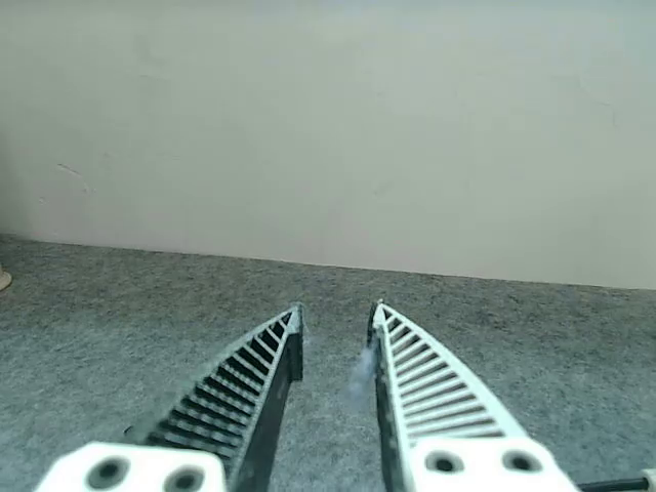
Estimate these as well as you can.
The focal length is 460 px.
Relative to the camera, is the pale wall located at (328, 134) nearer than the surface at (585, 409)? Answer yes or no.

no

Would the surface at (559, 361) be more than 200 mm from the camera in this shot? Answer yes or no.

yes

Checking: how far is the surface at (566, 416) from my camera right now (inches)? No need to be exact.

about 10 in

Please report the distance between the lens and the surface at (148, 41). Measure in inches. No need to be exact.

about 14 in

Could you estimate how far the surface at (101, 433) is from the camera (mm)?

about 239 mm

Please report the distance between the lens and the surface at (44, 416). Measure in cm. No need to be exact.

about 25 cm

